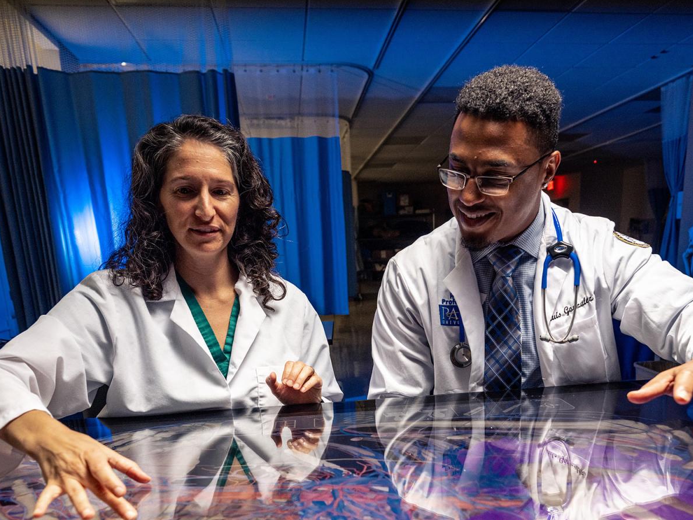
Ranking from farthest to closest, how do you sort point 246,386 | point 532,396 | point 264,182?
point 264,182
point 246,386
point 532,396

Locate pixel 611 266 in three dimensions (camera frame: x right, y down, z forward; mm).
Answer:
(796, 20, 1401)

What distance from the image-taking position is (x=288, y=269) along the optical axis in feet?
12.3

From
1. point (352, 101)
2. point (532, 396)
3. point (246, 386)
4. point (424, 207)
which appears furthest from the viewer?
point (424, 207)

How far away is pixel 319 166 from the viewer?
3.90 meters

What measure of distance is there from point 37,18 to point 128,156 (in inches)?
44.1

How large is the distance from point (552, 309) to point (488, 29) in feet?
9.79

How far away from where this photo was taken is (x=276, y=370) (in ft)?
4.30

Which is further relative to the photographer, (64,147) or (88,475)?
(64,147)

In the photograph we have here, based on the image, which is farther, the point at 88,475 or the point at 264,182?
the point at 264,182

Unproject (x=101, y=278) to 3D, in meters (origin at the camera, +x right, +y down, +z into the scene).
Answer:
(-0.75, 0.06, 1.29)

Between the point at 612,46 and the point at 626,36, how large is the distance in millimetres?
155

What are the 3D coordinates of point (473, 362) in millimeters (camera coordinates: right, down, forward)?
(371, 302, 1337)

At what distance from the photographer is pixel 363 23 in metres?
3.30

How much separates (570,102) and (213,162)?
17.6 feet

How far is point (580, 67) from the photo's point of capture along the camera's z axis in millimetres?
4392

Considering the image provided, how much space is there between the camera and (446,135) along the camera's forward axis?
6333mm

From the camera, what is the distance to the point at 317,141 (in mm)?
3917

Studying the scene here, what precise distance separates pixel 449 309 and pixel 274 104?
300cm

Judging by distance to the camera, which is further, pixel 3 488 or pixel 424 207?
pixel 424 207

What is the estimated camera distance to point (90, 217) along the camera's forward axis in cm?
295

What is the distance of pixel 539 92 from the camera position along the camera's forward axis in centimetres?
123

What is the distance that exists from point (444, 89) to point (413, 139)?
1.89 meters
